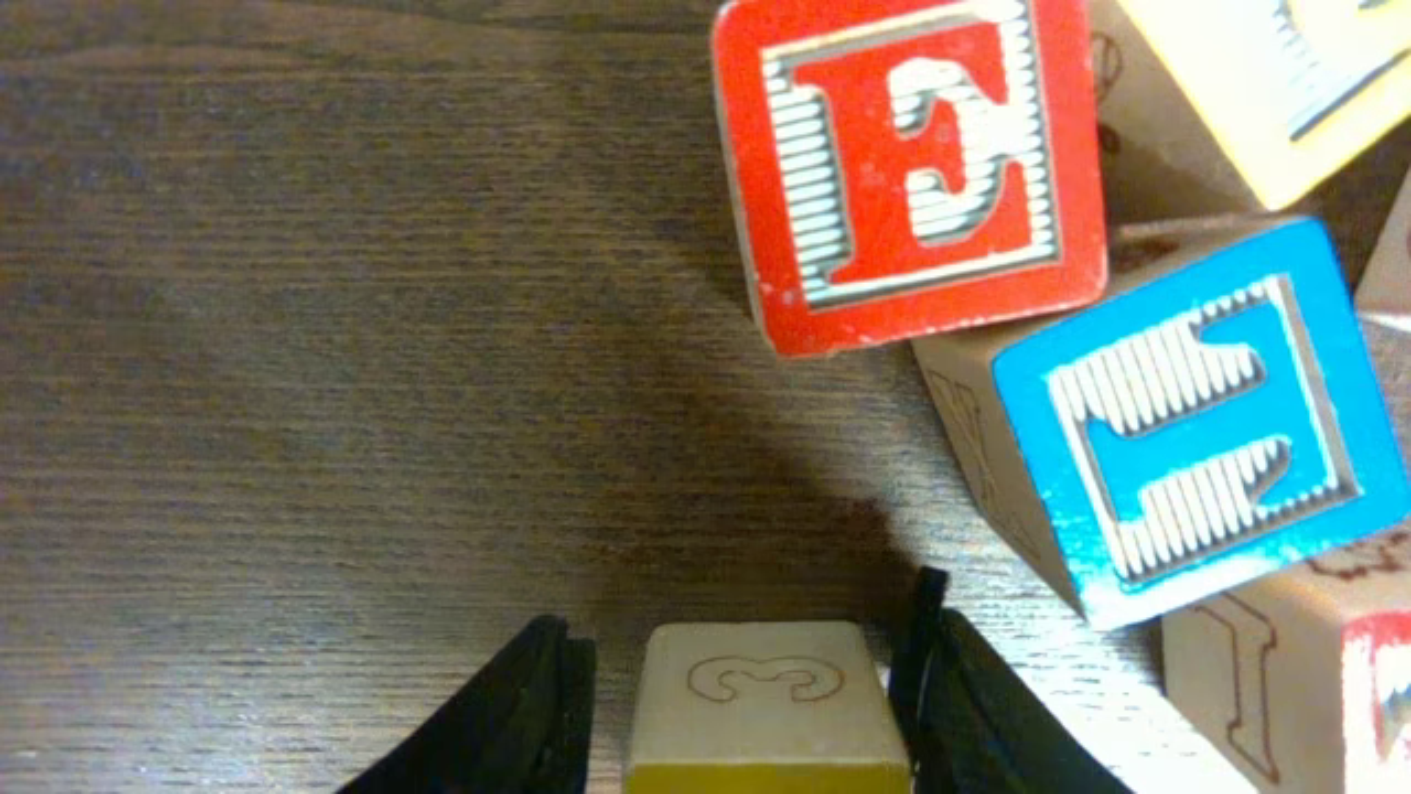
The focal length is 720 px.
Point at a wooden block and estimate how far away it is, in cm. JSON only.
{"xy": [761, 720], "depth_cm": 7.8}
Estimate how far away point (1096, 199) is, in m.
0.061
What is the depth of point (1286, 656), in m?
0.076
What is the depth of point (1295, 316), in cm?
6.2
